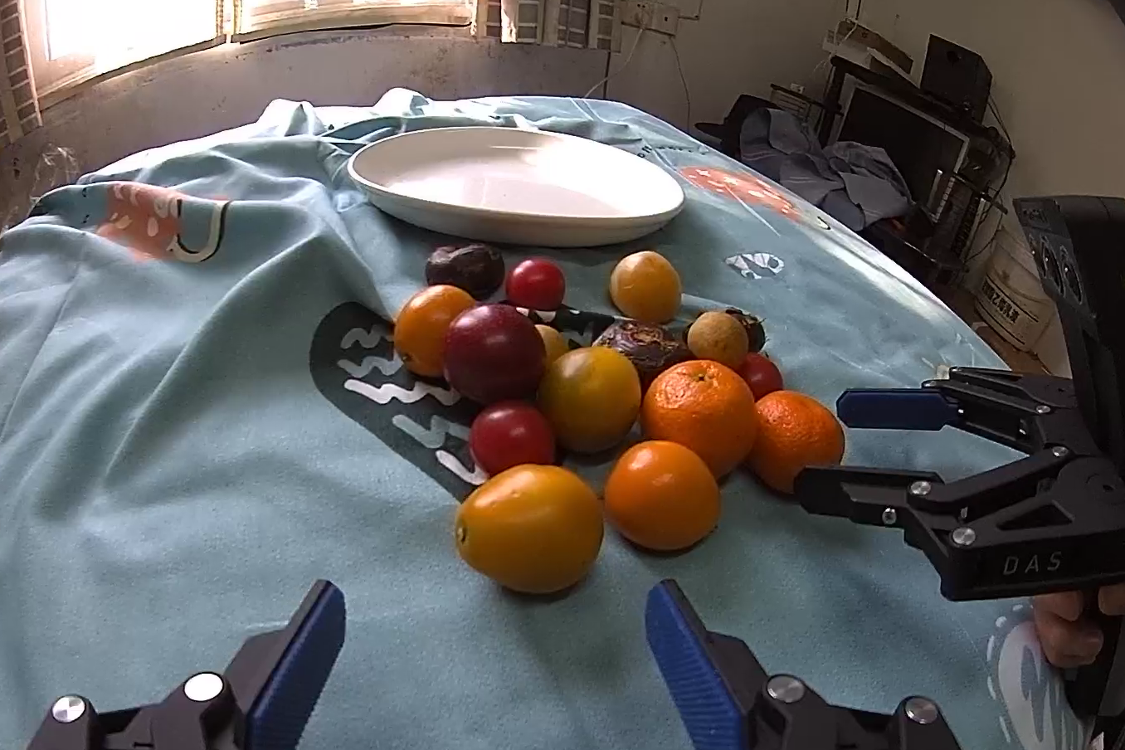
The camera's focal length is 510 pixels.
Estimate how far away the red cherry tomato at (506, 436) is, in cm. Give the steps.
Physical span ≈ 2.8 cm
Edge pixels: (469, 444), (551, 428)
Span in the image = √((551 - 469)² + (444 - 428)²) = 84 px
Distance from the camera = focal length · physical span / span in the image = 510 · 2.8 / 84 = 17.0 cm
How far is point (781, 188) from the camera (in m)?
0.501
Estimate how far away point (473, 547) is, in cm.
13.8
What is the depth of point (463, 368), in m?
0.179
